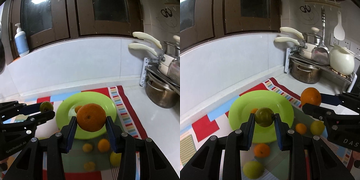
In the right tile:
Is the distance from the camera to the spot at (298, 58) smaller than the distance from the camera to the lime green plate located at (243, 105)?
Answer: Nope.
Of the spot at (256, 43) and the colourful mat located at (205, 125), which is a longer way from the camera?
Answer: The spot at (256, 43) sits farther back.
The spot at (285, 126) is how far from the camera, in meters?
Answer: It's roughly 0.092 meters from the lens.
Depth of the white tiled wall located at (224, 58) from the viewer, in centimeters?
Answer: About 24.5 centimeters.
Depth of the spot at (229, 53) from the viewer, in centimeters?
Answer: About 25.3 centimeters from the camera.
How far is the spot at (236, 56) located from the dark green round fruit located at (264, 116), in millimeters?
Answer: The distance is about 264 millimeters.
